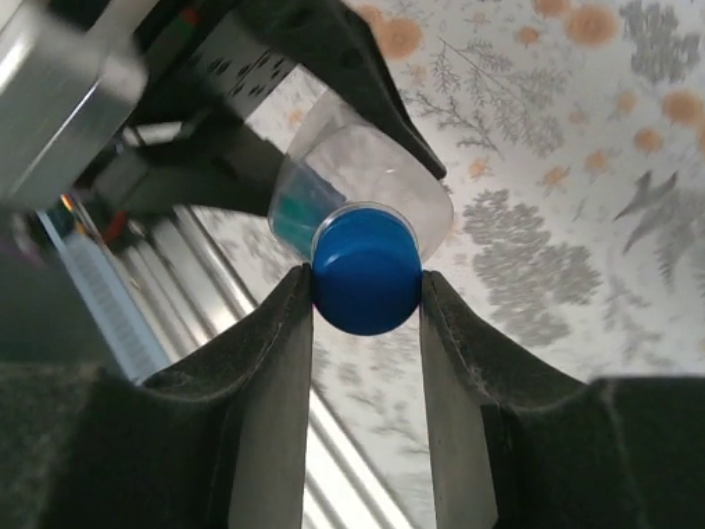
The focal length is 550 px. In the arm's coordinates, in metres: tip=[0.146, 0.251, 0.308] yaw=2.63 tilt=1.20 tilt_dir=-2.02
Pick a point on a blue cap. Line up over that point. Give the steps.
Blue cap: at (365, 263)
Spot straight below the gripper: (369, 279)
Gap right in the image ≈ 0.002 m
Gap up in the image ≈ 0.001 m
Image right, in the arm's axes = (cos(yaw), sin(yaw)) = (cos(2.63), sin(2.63)) = (-0.872, 0.490)
Image up, in the arm's axes = (-sin(yaw), cos(yaw)) = (-0.490, -0.872)
Move = gap right · image right + gap up · image up = 0.002 · (-0.872, 0.490) + 0.001 · (-0.490, -0.872) = (-0.002, 0.000) m
Goal = tip + move = (0.146, 0.251) + (-0.002, 0.000) = (0.144, 0.251) m
Length of the move = √((-0.002)² + 0.000²) = 0.002 m
Lined up before moving (within 0.02 m)? 0.002 < 0.02, so yes
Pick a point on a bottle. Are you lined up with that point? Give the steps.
Bottle: at (360, 210)
Spot straight below the gripper: (369, 279)
Gap right in the image ≈ -0.002 m
Gap up in the image ≈ 0.018 m
Image right, in the arm's axes = (cos(yaw), sin(yaw)) = (cos(2.63), sin(2.63)) = (-0.872, 0.490)
Image up, in the arm's axes = (-sin(yaw), cos(yaw)) = (-0.490, -0.872)
Move = gap right · image right + gap up · image up = -0.002 · (-0.872, 0.490) + 0.018 · (-0.490, -0.872) = (-0.007, -0.017) m
Goal = tip + move = (0.146, 0.251) + (-0.007, -0.017) = (0.139, 0.234) m
Length of the move = √((-0.007)² + (-0.017)²) = 0.018 m
Lined up (within 0.02 m)? 0.018 < 0.02, so yes
